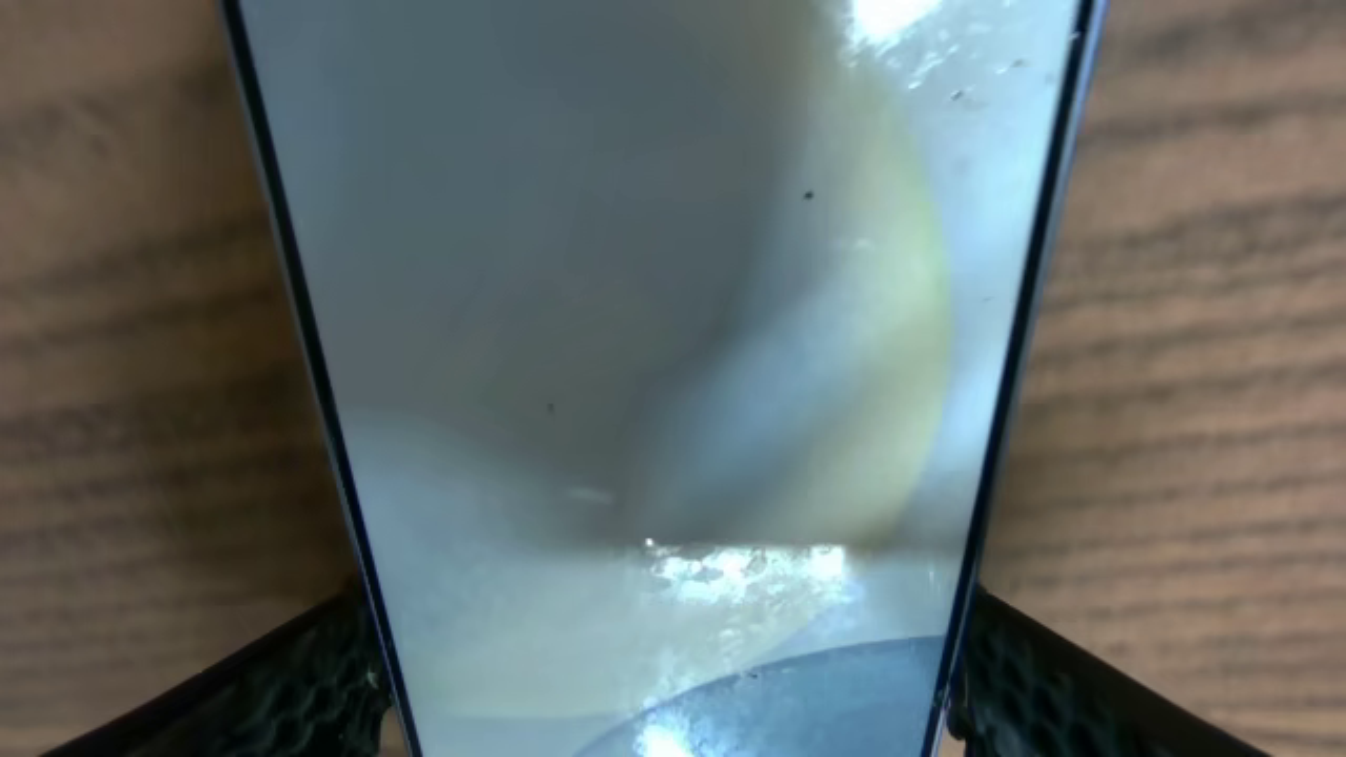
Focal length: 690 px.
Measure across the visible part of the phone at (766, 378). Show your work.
Actual size ≈ 7.6 cm
Endpoints: (312, 378), (1016, 378)
Apparent size = 1016 - 312 = 704 px
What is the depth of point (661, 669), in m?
0.087
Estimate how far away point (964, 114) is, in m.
0.061
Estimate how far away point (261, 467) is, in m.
0.086
